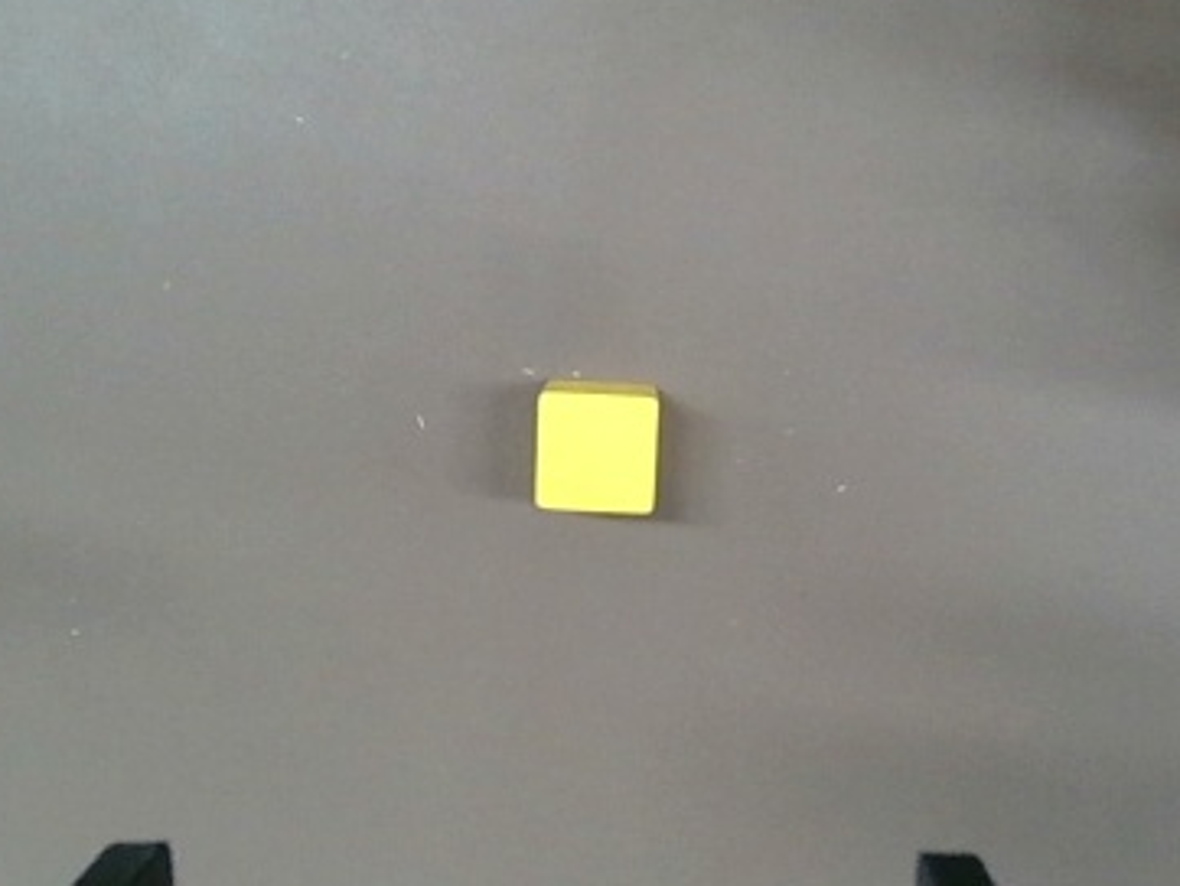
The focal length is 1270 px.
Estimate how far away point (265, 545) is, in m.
0.58
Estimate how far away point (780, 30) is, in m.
0.55
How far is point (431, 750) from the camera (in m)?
0.60
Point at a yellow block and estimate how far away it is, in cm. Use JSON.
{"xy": [601, 428], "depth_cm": 52.5}
